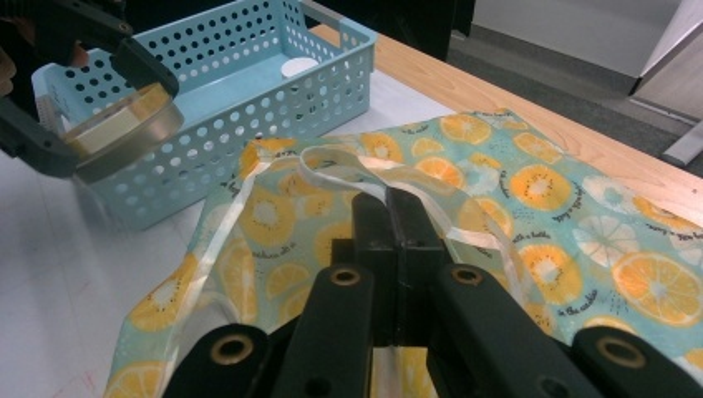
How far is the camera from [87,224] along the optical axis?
1.096 feet

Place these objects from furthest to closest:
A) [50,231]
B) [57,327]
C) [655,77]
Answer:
[655,77] > [50,231] > [57,327]

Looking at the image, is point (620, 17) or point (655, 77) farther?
point (655, 77)

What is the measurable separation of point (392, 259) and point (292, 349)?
3.4 cm

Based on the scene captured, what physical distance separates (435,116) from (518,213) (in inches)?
6.06

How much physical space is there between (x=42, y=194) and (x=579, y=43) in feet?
5.771

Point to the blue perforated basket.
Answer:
[251,92]

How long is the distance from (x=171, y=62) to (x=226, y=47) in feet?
0.232

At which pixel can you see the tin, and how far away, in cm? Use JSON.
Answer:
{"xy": [125, 125], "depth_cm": 17.7}

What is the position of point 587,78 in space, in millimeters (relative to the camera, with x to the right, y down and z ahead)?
(978, -495, 1478)

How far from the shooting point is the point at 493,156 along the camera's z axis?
0.331 metres

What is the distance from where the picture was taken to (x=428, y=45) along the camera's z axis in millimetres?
1417

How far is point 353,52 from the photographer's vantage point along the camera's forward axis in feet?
1.112

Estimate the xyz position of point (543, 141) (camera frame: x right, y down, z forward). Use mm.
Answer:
(182, -54, 340)

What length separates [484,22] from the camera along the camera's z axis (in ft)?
5.673

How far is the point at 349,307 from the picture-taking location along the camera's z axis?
63mm

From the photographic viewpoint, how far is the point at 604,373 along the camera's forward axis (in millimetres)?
52

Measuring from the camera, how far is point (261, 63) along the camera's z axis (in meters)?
0.502

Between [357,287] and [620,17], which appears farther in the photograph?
[620,17]
